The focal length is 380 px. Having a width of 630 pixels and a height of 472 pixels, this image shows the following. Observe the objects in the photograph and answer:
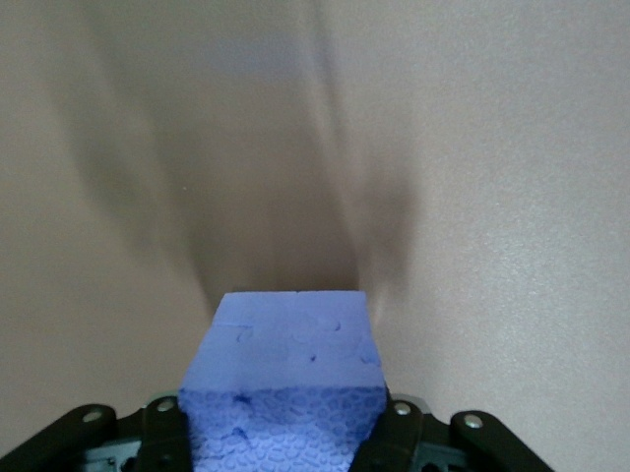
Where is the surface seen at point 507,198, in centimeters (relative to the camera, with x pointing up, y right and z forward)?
(1.6, 7.1, 14.2)

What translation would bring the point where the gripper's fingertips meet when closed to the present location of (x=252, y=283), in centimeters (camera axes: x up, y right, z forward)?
(4.2, -2.0, 1.2)

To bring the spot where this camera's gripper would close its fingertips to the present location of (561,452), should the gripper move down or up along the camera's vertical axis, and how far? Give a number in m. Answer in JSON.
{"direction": "down", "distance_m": 0.038}

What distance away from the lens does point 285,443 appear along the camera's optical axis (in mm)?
107

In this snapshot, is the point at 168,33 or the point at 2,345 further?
the point at 2,345

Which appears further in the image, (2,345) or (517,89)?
(2,345)

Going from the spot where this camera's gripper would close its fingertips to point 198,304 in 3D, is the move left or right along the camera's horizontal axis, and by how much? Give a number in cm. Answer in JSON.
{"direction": "left", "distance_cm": 4.8}

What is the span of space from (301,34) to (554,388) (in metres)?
0.181

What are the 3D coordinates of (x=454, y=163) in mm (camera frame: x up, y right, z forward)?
(29, 51, 142)

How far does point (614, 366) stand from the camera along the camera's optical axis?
0.520 feet

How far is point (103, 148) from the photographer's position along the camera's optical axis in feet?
0.543

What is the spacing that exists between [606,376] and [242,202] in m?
0.171

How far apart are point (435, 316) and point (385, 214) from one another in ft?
0.167

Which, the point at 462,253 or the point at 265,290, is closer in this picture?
the point at 462,253

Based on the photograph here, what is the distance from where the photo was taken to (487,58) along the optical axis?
128 mm

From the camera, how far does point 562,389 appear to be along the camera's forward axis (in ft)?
0.547

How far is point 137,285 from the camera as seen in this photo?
0.188 meters

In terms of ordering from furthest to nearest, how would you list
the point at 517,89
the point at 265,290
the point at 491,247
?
the point at 265,290, the point at 491,247, the point at 517,89

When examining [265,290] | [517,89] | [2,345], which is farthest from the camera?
[2,345]

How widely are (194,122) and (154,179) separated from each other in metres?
0.033

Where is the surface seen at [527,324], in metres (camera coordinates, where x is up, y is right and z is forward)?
(-0.035, 0.088, 0.159)

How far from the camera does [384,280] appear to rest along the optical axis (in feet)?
0.537

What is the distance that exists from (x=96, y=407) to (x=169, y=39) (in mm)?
130

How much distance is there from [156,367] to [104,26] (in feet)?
0.535

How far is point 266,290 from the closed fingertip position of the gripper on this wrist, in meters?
0.043

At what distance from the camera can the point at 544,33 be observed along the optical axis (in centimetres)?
12.2

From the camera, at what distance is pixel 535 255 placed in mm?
148
